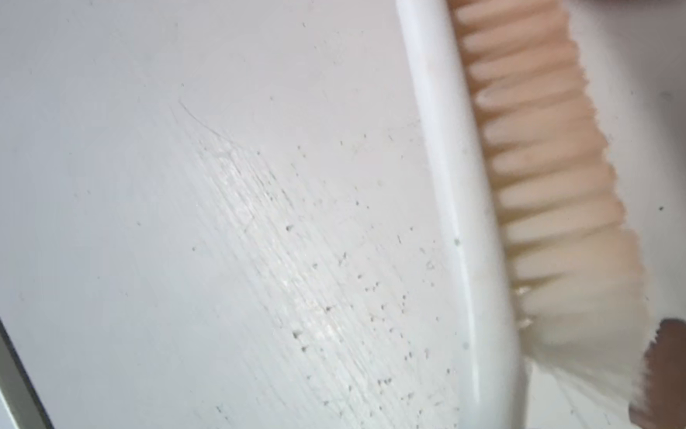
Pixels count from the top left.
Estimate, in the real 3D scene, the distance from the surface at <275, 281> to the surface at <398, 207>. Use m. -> 0.062
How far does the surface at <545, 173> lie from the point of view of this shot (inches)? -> 3.3
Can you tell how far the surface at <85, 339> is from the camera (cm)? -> 27.5
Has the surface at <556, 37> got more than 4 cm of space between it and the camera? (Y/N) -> Y
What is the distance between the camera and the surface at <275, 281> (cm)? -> 24.5
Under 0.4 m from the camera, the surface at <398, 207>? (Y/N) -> Y
